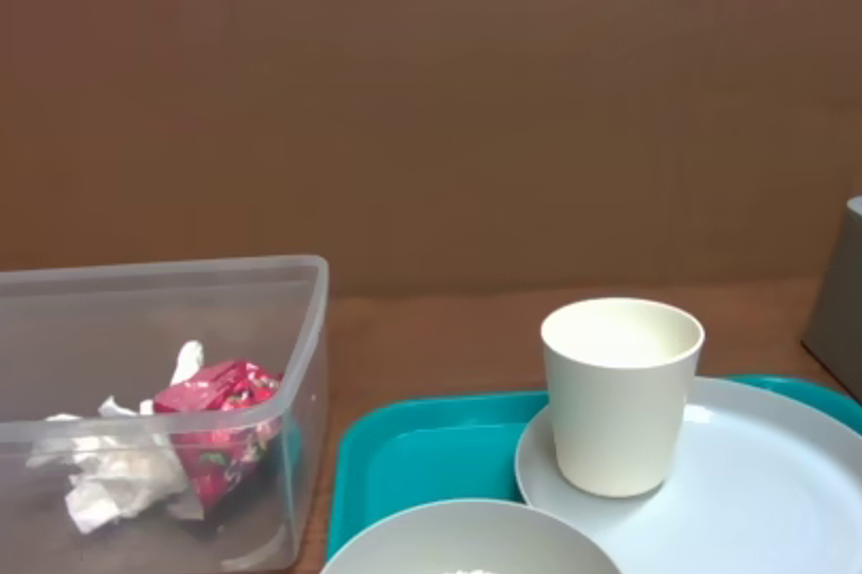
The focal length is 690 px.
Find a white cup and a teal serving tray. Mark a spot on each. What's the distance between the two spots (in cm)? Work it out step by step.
White cup: pixel (621, 341), depth ≈ 36.1 cm
Teal serving tray: pixel (427, 453), depth ≈ 40.6 cm
Offset across the image ≈ 11.9 cm
Depth offset = 40.6 − 36.1 = 4.5 cm
Straight-line distance = √(offset across the image² + depth offset²) = √(11.9² + 4.5²) = 12.7 cm
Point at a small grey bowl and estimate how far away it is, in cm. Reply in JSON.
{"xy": [459, 534], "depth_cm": 30.0}
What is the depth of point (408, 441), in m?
0.42
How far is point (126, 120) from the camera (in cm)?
57.1
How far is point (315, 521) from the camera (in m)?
0.37
